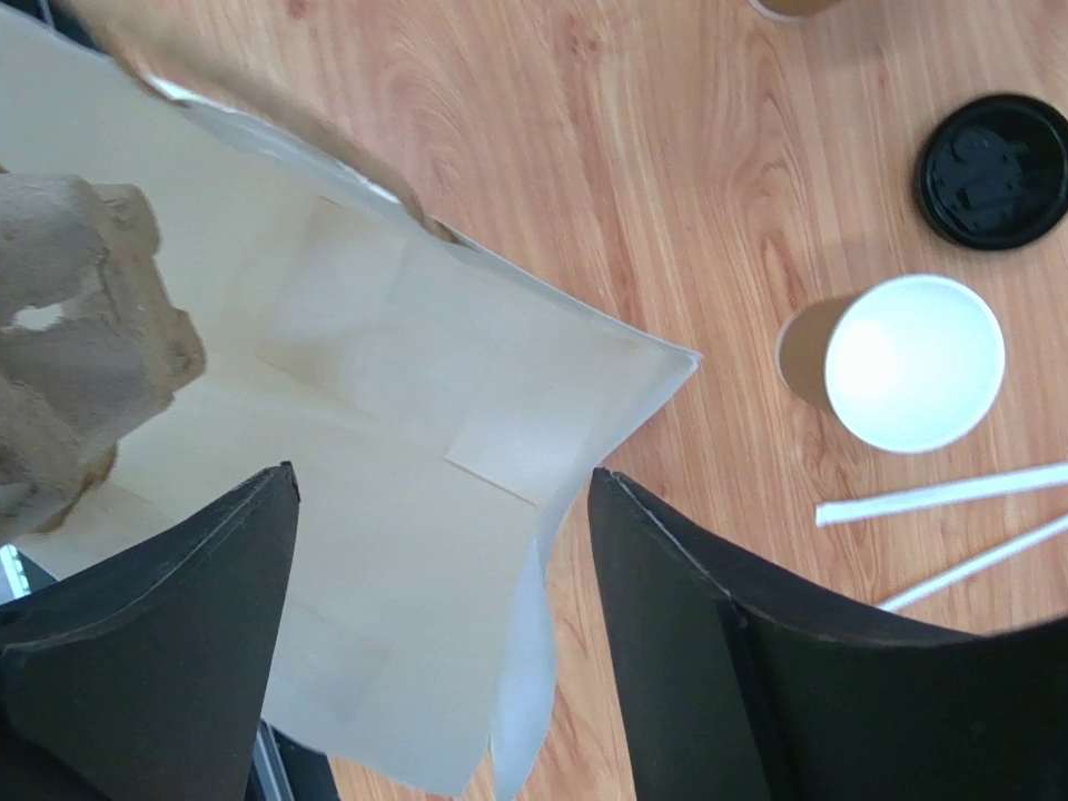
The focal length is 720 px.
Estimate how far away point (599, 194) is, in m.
0.437
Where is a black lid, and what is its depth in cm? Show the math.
Position in the image: (998, 168)
Edges: (999, 95), (999, 249)
Apparent size = 249 - 95 = 154 px
Real size ≈ 8.8 cm
Distance = focal length × real size / apparent size = 720 × 8.8 / 154 = 41.1 cm
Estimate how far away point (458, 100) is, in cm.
43.1
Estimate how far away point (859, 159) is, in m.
0.431
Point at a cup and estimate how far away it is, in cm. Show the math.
Position in the image: (893, 348)
Edges: (871, 288), (921, 452)
Apparent size = √((921 - 871)² + (452 - 288)²) = 171 px
Real size ≈ 8.8 cm
Distance = focal length × real size / apparent size = 720 × 8.8 / 171 = 37.1 cm
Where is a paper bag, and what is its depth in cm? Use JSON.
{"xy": [444, 387], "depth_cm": 42.6}
